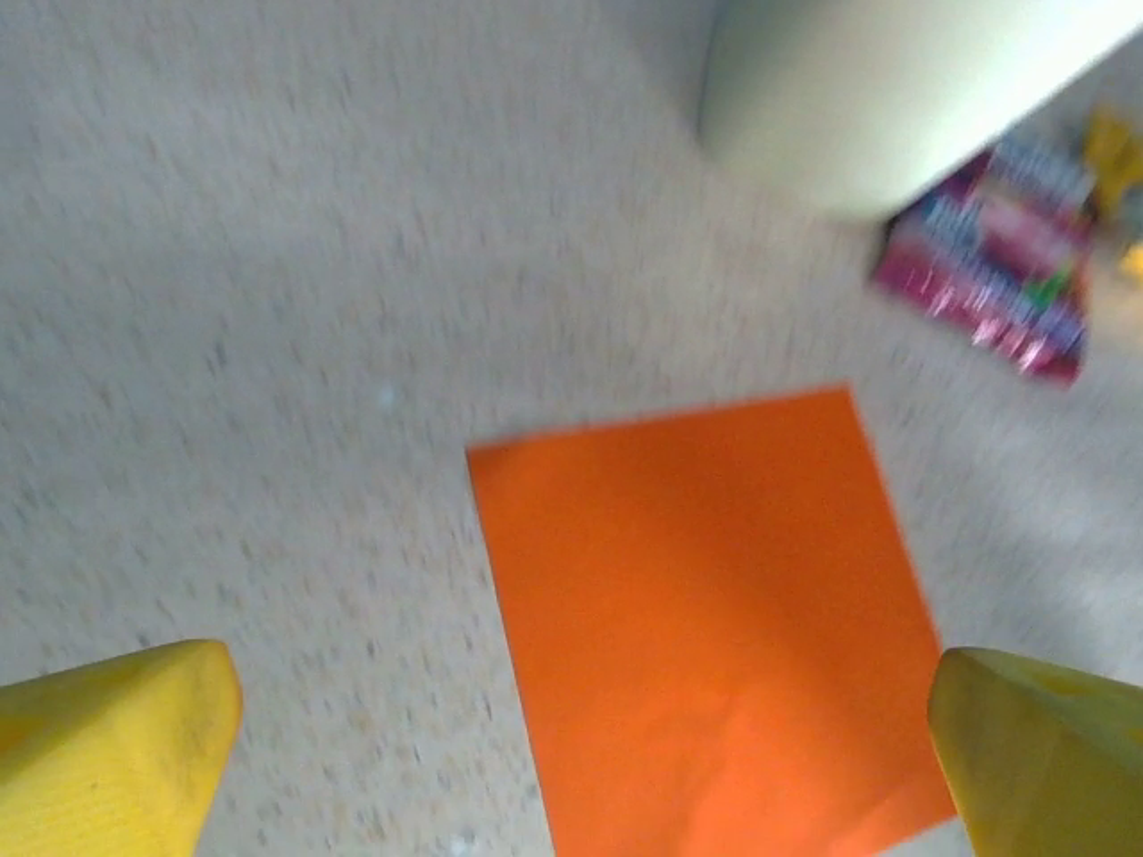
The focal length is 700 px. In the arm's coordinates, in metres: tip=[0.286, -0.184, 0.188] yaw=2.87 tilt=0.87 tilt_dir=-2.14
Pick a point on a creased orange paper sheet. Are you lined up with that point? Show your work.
Creased orange paper sheet: at (724, 641)
Going straight down, the gripper lands at: (423, 680)
Gap right in the picture ≈ 0.121 m
Gap up in the picture ≈ 0.015 m
Picture right, in the arm's axes = (cos(yaw), sin(yaw)) = (cos(2.87), sin(2.87)) = (-0.963, 0.268)
Picture up, in the arm's axes = (-sin(yaw), cos(yaw)) = (-0.268, -0.963)
Move = gap right × picture right + gap up × picture up = 0.121 × (-0.963, 0.268) + 0.015 × (-0.268, -0.963) = (-0.121, 0.018) m
Target = tip + move = (0.286, -0.184) + (-0.121, 0.018) = (0.165, -0.166) m
Distance to move = √((-0.121)² + 0.018²) = 0.122 m
Lined up (within 0.02 m)? 0.122 ≥ 0.02, so no
